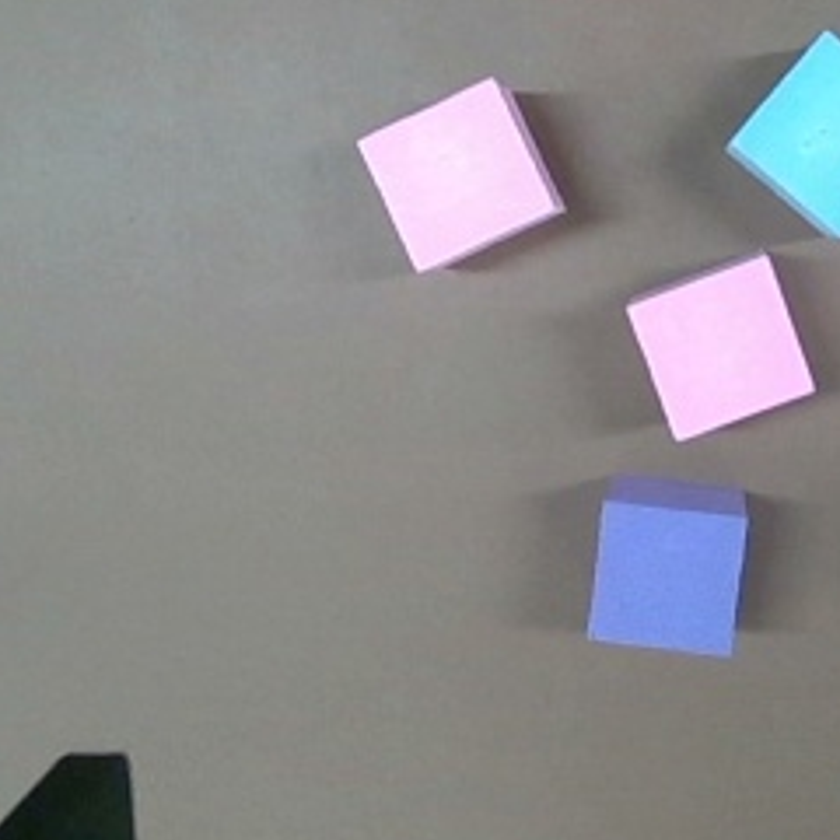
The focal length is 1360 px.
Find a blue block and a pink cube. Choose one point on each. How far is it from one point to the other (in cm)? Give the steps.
Blue block: pixel (834, 134), depth ≈ 54.8 cm
Pink cube: pixel (460, 173), depth ≈ 55.8 cm
Difference in the image plane ≈ 15.3 cm
Depth difference = 55.8 - 54.8 = 1.0 cm
Straight-line distance = √(difference in the image plane² + depth difference²) = √(15.3² + 1.0²) = 15.3 cm
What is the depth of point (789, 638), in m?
0.627
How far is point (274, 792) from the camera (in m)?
0.647
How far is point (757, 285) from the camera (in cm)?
55.5
